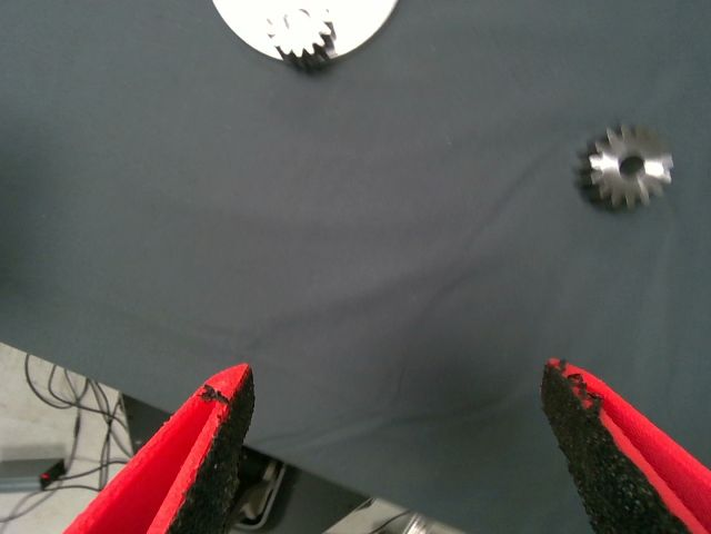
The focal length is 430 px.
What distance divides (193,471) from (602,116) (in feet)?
1.058

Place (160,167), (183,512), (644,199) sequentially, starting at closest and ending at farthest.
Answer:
(183,512), (644,199), (160,167)

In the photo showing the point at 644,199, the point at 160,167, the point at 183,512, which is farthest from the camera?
the point at 160,167

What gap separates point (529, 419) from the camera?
31.3 cm

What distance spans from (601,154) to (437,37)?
13.3cm

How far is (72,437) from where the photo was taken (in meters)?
1.270

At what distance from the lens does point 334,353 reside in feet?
1.027

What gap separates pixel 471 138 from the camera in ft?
0.957

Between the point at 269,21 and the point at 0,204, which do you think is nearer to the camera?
the point at 269,21

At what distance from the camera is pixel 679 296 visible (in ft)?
0.968

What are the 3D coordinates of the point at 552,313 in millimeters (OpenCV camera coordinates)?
(136, 37, 305)

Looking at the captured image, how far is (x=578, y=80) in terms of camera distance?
0.287m

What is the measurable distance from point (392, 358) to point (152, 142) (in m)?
0.231

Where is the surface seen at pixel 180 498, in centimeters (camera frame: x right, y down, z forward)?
(-2.6, 3.4, 6.0)

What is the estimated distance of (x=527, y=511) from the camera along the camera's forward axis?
0.321 metres

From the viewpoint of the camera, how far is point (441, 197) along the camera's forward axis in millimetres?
297

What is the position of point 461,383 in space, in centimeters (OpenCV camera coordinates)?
(7.3, 9.0, 31.2)

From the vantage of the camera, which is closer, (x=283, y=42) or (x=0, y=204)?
(x=283, y=42)

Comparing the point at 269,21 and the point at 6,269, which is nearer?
the point at 269,21

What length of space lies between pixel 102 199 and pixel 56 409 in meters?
1.304

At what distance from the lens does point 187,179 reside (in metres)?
0.302

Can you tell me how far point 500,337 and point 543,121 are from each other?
0.503 feet

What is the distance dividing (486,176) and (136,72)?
0.255 m
